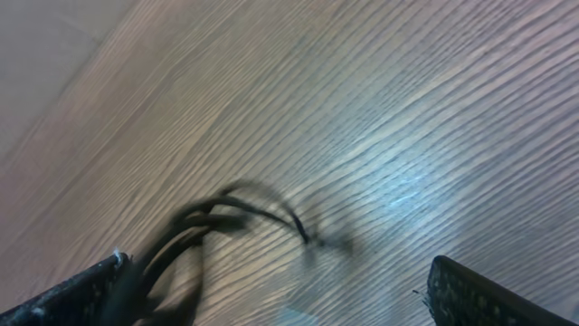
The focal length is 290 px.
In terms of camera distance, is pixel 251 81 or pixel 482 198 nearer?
pixel 482 198

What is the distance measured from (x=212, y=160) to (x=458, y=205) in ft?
0.762

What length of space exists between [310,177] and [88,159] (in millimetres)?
340

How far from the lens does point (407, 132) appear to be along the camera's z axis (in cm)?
23.4

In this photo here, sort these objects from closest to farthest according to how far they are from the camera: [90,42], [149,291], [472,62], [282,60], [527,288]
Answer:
[527,288]
[472,62]
[282,60]
[149,291]
[90,42]

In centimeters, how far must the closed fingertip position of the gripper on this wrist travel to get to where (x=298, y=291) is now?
17.4

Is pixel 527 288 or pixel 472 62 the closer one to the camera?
pixel 527 288

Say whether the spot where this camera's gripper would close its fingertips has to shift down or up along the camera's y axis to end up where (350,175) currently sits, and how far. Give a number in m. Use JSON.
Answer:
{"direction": "up", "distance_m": 0.023}

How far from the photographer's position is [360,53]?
0.263 m

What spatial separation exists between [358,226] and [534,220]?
0.115 m

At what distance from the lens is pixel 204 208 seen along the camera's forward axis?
31.0cm

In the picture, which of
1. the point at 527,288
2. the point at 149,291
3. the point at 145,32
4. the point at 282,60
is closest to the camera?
the point at 527,288

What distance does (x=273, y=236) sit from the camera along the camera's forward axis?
0.269 m

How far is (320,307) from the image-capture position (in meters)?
0.240

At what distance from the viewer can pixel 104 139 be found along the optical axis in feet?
1.335

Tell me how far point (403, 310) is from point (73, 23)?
0.534 m

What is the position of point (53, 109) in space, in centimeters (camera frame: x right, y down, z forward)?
(-38.6, -8.7, 48.1)

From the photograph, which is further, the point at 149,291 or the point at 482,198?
the point at 149,291

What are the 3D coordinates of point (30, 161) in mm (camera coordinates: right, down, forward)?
(-428, 0, 484)

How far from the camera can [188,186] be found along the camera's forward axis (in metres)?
0.324

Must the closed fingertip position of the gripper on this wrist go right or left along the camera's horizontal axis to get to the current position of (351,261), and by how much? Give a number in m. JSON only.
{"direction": "right", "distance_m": 0.052}

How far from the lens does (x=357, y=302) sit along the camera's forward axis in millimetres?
229

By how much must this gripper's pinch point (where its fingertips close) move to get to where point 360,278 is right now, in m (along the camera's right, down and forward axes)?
(0.058, 0.057, 0.136)

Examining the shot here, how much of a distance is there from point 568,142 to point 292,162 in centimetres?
19.8

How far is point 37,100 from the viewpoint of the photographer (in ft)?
1.553

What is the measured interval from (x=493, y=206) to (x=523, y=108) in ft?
0.237

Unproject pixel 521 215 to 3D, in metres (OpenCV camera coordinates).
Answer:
(0.157, 0.036, 0.194)
